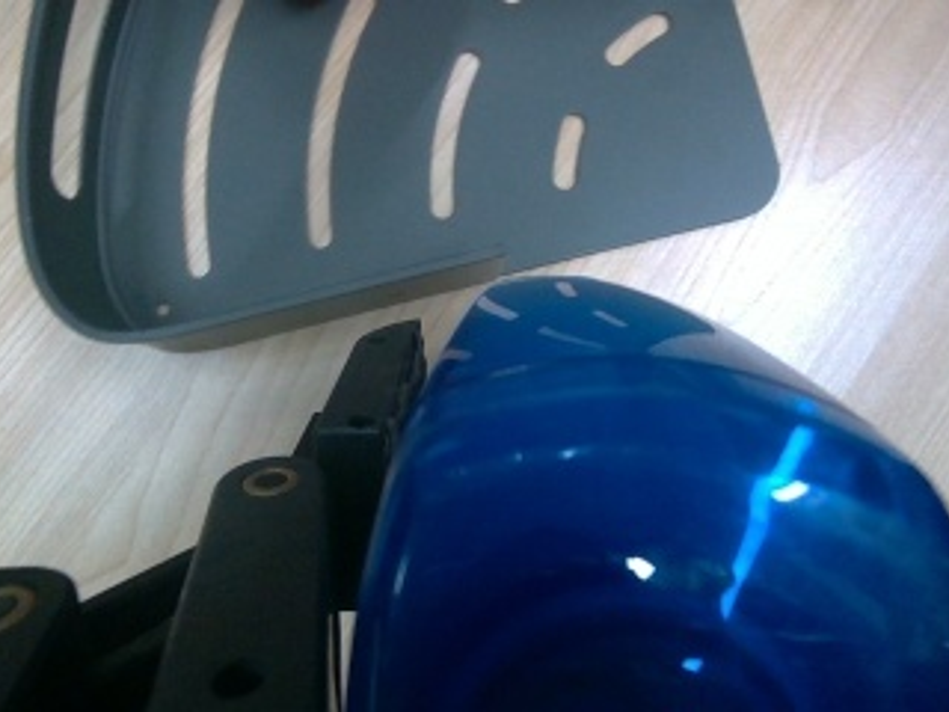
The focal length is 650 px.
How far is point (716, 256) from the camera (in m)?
0.212
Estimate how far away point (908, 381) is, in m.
0.212
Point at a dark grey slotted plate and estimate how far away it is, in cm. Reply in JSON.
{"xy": [677, 155], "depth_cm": 21.2}
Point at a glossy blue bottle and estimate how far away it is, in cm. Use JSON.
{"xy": [665, 541], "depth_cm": 6.1}
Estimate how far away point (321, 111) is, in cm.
21.1
